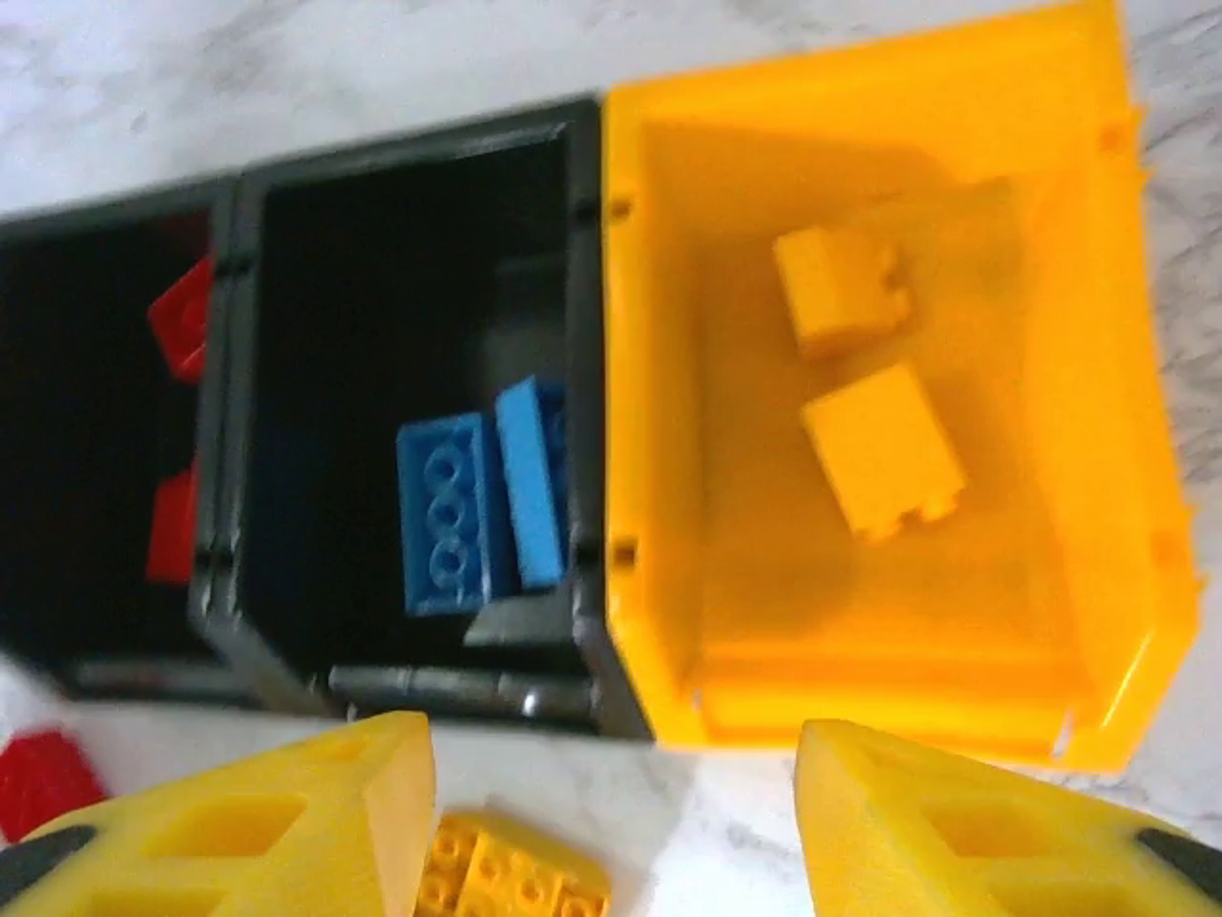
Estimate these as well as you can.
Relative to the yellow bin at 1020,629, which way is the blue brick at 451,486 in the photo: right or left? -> left
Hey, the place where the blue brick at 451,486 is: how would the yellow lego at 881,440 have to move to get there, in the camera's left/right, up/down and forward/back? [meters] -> left: 0.131 metres; down: 0.014 metres; forward: 0.048 metres
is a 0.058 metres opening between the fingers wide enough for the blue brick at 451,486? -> yes
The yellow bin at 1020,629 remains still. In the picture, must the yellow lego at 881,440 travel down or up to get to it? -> down
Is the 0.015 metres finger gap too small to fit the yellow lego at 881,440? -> yes
